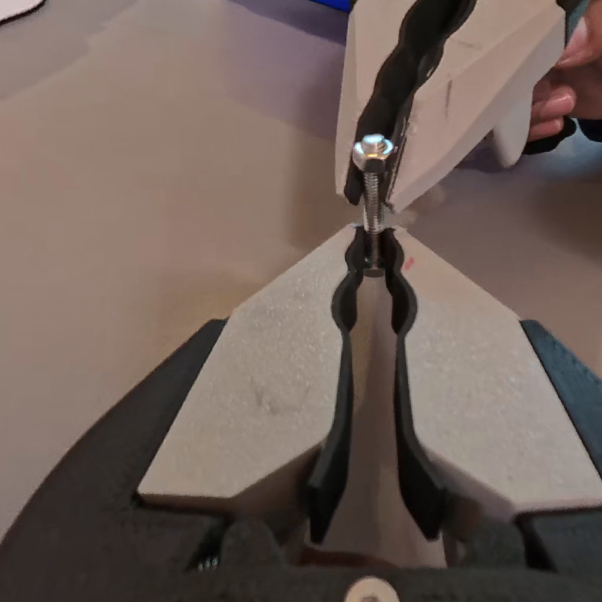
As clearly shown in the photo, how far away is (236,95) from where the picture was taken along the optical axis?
0.293m

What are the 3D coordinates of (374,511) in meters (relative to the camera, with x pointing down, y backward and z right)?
(0.070, -0.164, 0.026)

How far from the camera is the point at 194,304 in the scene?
0.696 feet

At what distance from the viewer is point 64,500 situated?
0.233ft

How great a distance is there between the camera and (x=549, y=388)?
0.076 metres

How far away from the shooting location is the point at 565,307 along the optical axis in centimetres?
20.3

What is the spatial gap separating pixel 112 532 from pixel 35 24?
1.218 ft

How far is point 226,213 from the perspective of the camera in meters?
0.240

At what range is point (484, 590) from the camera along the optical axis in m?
0.051

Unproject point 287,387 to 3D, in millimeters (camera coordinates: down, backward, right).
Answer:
(14, -83, -2)

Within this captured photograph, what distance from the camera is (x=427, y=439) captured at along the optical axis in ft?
0.234

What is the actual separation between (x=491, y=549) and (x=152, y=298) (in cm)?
18.1

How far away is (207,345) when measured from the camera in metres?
0.094

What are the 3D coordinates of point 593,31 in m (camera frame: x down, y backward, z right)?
(-0.098, -0.154, 0.106)
